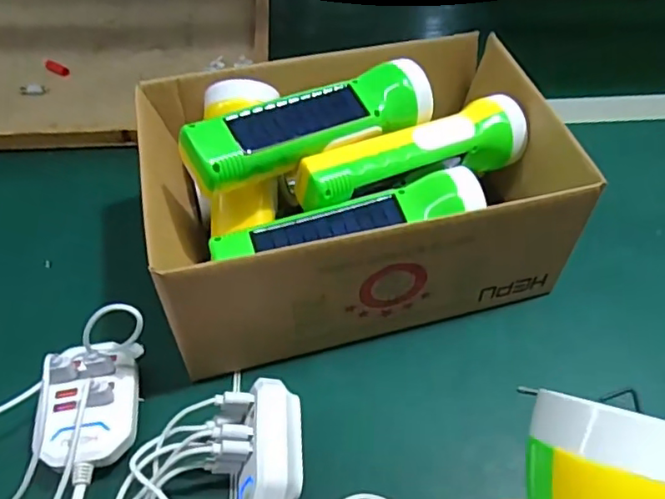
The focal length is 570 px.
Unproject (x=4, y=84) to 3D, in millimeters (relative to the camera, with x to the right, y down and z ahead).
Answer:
(-325, -164, 590)

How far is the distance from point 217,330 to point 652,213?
1.216 feet

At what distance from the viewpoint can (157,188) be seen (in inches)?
14.10

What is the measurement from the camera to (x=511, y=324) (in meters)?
0.41

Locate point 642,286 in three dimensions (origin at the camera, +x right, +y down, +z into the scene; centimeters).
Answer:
(23.8, 2.9, 42.7)

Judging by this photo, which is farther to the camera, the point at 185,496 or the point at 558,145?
the point at 558,145

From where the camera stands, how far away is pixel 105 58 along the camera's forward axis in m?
0.63

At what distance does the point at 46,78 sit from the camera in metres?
0.60

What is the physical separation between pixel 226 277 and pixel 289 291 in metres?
0.04

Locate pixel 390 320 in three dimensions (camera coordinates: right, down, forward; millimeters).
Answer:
(39, 47, 381)

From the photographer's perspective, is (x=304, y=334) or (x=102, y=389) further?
(x=304, y=334)

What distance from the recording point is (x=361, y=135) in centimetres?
37.4

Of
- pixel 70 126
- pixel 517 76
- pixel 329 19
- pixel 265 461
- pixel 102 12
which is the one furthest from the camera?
pixel 329 19

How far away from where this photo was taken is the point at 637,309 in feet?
1.36

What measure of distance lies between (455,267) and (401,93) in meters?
0.12

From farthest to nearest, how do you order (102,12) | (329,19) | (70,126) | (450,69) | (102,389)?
(329,19) > (102,12) > (70,126) > (450,69) > (102,389)

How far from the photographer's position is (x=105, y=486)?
0.33 m

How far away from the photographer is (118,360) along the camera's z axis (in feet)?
1.17

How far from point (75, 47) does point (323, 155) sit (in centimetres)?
42.6

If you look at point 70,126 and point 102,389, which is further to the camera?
point 70,126

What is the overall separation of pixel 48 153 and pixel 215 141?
27.4 centimetres

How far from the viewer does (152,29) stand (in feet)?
2.18

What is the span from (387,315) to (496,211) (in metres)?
0.10
